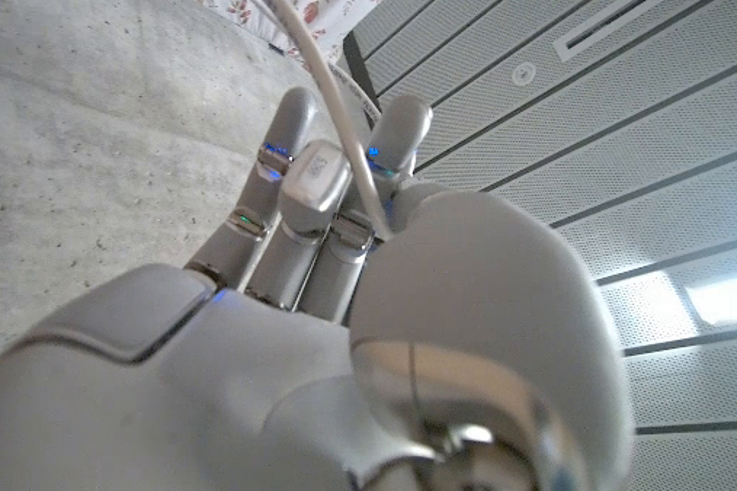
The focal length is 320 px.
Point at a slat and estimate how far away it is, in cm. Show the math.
Pixel: (695, 42)
Edge pixels: (602, 67), (630, 115)
Span in the image = sqrt((630 - 602)**2 + (115 - 67)**2) = 56 px
Real span ~ 16.4 cm
Distance from the camera = focal length * real span / span in the image = 320 * 16.4 / 56 = 93.7 cm
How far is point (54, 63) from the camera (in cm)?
50.6
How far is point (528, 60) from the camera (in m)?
1.14
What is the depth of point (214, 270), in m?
0.10
